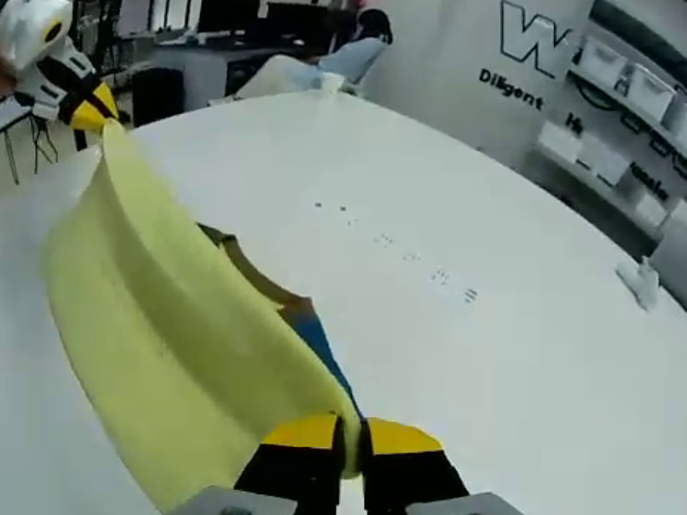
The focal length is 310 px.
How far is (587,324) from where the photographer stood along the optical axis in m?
0.357

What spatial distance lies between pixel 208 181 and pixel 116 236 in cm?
24.5

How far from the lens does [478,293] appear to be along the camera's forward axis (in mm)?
354

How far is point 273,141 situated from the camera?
55.2cm

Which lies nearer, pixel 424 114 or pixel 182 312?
pixel 182 312

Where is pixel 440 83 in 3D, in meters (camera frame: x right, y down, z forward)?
(0.769, -1.404, 2.152)

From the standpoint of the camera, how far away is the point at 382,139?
0.663 metres

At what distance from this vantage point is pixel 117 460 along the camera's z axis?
0.480ft

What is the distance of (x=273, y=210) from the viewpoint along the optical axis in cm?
39.0

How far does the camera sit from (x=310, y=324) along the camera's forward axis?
270 mm

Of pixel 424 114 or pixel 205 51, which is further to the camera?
pixel 424 114

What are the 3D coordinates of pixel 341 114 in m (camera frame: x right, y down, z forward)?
(-0.006, -0.368, 0.747)

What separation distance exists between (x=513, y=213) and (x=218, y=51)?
6.739ft

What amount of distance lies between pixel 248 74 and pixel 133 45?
3.300m

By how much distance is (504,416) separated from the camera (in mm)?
238

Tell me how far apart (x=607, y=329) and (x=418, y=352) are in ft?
1.197

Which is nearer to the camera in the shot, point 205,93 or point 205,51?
point 205,51

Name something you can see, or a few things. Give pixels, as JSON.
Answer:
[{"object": "brown-and-blue template", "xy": [299, 324]}]
